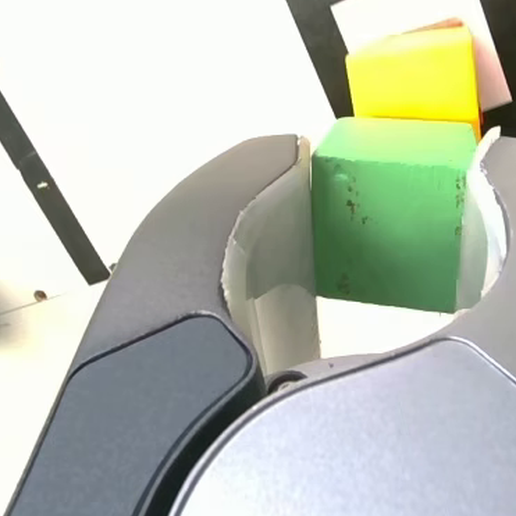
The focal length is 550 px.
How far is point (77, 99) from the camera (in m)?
0.294
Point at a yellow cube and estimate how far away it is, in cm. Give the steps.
Pixel: (416, 78)
Edge pixels: (350, 89), (476, 79)
Size in the image = sqrt((476 - 350)**2 + (89 - 79)**2) = 126 px
True size ~ 4.0 cm
Depth = focal length * true size / size in the image = 550 * 4.0 / 126 = 17.5 cm
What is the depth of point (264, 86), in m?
0.268
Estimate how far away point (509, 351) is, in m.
0.062
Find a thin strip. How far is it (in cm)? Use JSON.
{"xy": [27, 164], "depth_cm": 31.7}
